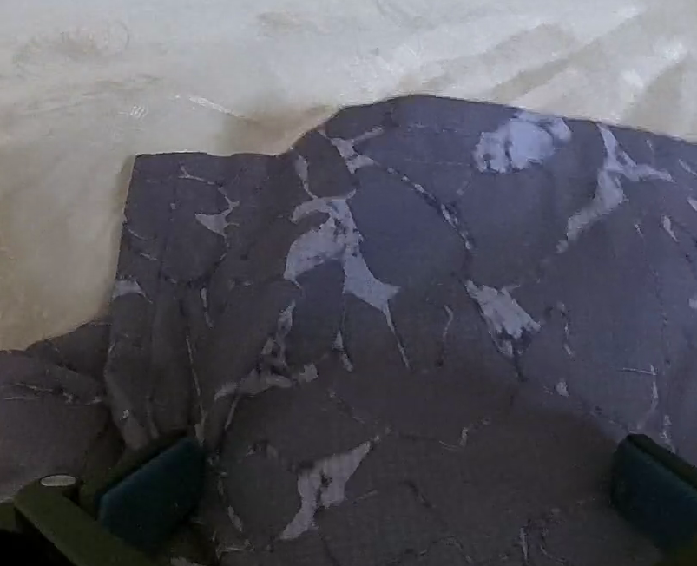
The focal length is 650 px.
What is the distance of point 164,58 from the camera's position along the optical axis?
294mm

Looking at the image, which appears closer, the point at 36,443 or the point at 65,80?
the point at 36,443

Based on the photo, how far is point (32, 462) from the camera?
0.13 metres

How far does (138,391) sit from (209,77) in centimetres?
18.8

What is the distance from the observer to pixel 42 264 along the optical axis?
191 mm

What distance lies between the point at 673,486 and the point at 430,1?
0.37 metres

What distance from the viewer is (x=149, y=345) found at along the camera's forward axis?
0.15 metres

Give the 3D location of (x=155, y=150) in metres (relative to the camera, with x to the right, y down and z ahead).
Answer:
(-0.076, -0.051, 0.242)

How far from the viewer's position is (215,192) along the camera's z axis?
0.19 meters

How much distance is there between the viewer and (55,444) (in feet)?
0.43

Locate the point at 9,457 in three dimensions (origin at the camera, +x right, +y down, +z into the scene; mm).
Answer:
(-76, 38, 127)

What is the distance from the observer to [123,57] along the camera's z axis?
0.29 meters

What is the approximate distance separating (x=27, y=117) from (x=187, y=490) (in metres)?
0.19

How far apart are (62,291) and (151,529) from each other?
0.327ft

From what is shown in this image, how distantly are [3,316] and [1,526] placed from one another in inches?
4.16

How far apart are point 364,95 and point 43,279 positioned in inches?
6.70

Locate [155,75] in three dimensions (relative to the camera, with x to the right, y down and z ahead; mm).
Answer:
(-91, -96, 282)

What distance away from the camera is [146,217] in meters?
0.18

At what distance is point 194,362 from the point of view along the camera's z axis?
0.15 meters
